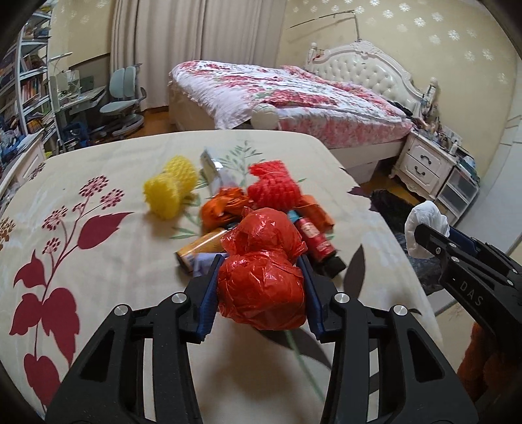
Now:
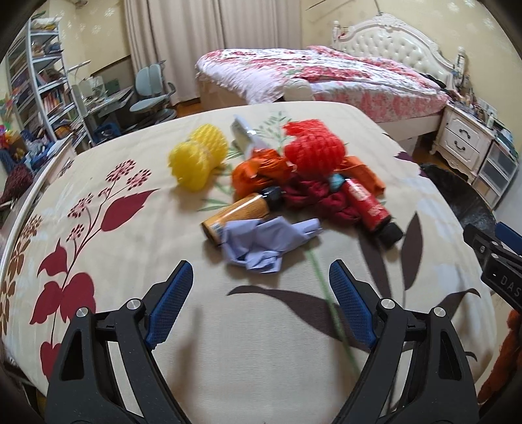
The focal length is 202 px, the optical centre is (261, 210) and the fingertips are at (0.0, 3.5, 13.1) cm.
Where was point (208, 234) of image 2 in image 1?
[181, 262]
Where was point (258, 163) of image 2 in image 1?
[225, 202]
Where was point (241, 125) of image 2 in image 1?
[210, 157]
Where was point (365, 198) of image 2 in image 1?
[315, 235]
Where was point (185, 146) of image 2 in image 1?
[161, 179]
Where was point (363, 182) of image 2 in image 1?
[314, 221]
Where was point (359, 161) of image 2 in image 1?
[313, 200]
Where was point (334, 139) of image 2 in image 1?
[292, 184]
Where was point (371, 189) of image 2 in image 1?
[321, 226]
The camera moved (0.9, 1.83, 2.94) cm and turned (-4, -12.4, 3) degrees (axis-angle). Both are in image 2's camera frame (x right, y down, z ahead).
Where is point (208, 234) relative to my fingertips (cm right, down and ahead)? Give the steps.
Match in image 1: (181, 262)
Lens distortion: too large to triangulate
Depth by eye ≈ 14.2 cm
Right of the camera = (x - centre x) * depth / focal length = (208 - 261) * 14.2 / 202 = -3.7 cm
Down from the camera = (y - centre y) * depth / focal length = (234 - 210) * 14.2 / 202 = 1.7 cm
Offset = (right, down, depth) - fingertips = (-3.7, 1.7, 14.2) - (0.0, 3.5, 13.1) = (-3.7, -1.8, 1.1) cm
Is that point where the fingertips would close? no
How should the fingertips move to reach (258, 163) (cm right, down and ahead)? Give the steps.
Match in image 1: (225, 202)
Lens distortion: small
Corrected for the turn = (225, 202) rotated by (4, 12.4, -3) degrees = (268, 189)
Parallax in y = 189 - 163 = 26 px
Pixels from centre = 189 - 210 = -21 px
Depth = (focal length * move down - pixels from centre * move ahead) / parallax = (202 * 1.83 - (-21) * 2.94) / 26 = (369.66 - (-61.74)) / 26 = 431.4 / 26 = 16.6 cm
Right of the camera = (x - centre x) * depth / focal length = (258 - 261) * 16.6 / 202 = -0.2 cm
Down from the camera = (y - centre y) * depth / focal length = (163 - 210) * 16.6 / 202 = -3.9 cm
Offset = (right, down, depth) - fingertips = (-0.2, -3.9, 16.6) - (0.0, 3.5, 13.1) = (-0.2, -7.4, 3.5) cm
Is that point where the fingertips would close? no
